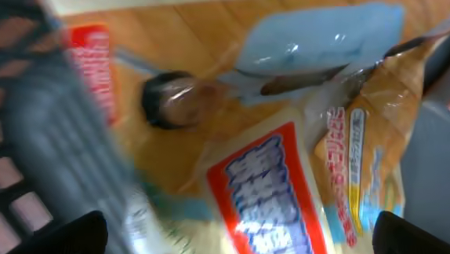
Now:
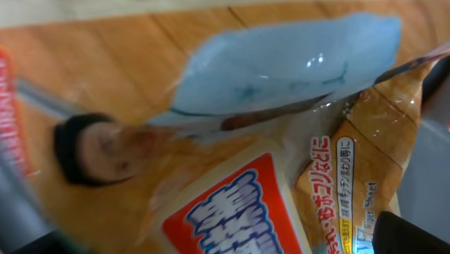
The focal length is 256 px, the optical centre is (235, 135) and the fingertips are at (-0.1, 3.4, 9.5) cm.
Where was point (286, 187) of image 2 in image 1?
[305, 153]
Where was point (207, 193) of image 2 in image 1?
[242, 150]
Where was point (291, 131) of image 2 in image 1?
[312, 103]
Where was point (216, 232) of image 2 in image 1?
[246, 187]
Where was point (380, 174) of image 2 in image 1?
[386, 143]
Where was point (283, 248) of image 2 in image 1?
[300, 207]
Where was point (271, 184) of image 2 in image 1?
[292, 149]
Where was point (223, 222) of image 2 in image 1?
[252, 178]
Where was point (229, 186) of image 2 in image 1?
[259, 147]
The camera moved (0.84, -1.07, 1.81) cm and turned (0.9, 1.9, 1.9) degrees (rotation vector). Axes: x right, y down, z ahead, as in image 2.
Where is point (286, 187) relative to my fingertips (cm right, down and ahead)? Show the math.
Match in image 1: (305, 153)
Lens distortion: small
Corrected for the turn = (305, 153) rotated by (-0.9, -1.9, -1.9) degrees = (297, 155)
Parallax in y = 155 − 187 = -32 px
Pixels from centre = 155 − 135 = 20 px
Depth = (focal length × move down − pixels from centre × move ahead) ÷ parallax = (256 × (-1.07) − 20 × 1.81) ÷ (-32) = (-273.92 − 36.2) ÷ (-32) = -310.12 ÷ (-32) = 9.7 cm
Right of the camera = (x − centre x) × depth ÷ focal length = (286 − 235) × 9.7 ÷ 256 = 1.9 cm
Down from the camera = (y − centre y) × depth ÷ focal length = (187 − 135) × 9.7 ÷ 256 = 2.0 cm
From the fingertips = (right, down, depth) − fingertips = (1.9, 2.0, 9.7) − (-0.1, 3.4, 9.5) = (2.0, -1.4, 0.2) cm
Is that point where the fingertips would close? maybe
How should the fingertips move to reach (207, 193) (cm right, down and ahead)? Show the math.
Match in image 1: (242, 150)
Lens distortion: small
Corrected for the turn = (242, 150) rotated by (-0.9, -1.9, -1.9) degrees = (234, 154)
Parallax in y = 154 − 193 = -39 px
Pixels from centre = 154 − 135 = 19 px
Depth = (focal length × move down − pixels from centre × move ahead) ÷ parallax = (256 × (-1.07) − 19 × 1.81) ÷ (-39) = (-273.92 − 34.39) ÷ (-39) = -308.31 ÷ (-39) = 7.9 cm
Right of the camera = (x − centre x) × depth ÷ focal length = (207 − 235) × 7.9 ÷ 256 = -0.9 cm
Down from the camera = (y − centre y) × depth ÷ focal length = (193 − 135) × 7.9 ÷ 256 = 1.8 cm
From the fingertips = (right, down, depth) − fingertips = (-0.9, 1.8, 7.9) − (-0.1, 3.4, 9.5) = (-0.8, -1.6, -1.6) cm
Is that point where the fingertips would close? no
